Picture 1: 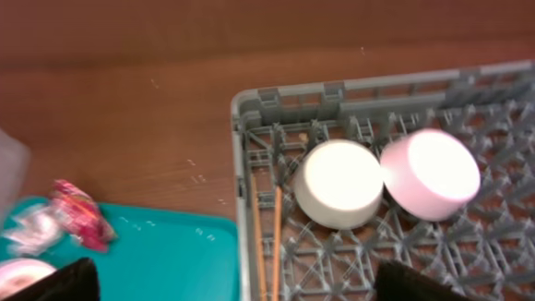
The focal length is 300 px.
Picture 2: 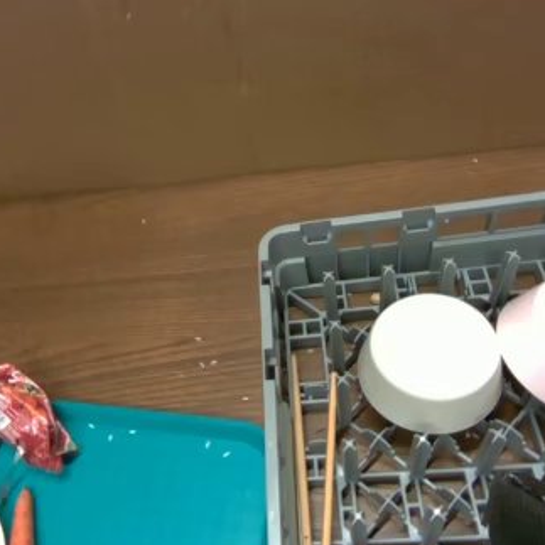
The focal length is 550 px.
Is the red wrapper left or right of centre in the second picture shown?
left
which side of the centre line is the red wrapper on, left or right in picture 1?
left
